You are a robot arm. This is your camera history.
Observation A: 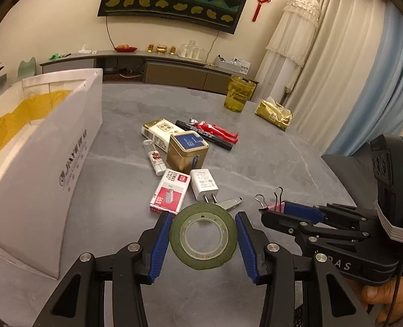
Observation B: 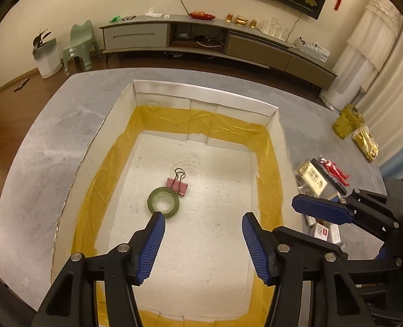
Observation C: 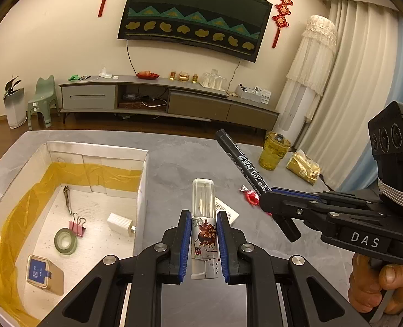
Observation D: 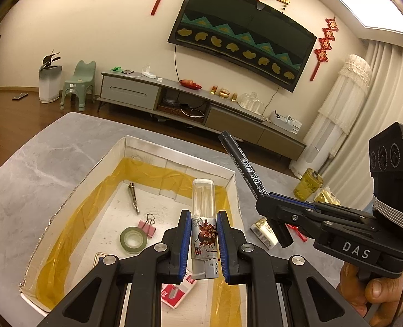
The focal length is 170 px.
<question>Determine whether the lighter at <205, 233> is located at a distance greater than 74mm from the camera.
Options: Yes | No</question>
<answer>Yes</answer>
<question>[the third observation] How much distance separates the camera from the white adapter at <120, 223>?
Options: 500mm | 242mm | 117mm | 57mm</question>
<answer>242mm</answer>
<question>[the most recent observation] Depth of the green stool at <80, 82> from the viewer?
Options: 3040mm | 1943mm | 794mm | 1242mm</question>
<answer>1242mm</answer>
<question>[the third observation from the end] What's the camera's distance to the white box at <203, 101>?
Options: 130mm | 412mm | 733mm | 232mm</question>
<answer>232mm</answer>
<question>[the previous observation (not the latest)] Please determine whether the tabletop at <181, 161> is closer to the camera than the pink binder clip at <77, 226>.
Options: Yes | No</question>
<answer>No</answer>
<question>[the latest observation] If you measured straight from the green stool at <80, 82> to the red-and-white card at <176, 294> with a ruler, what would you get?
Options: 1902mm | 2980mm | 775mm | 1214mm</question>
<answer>1902mm</answer>
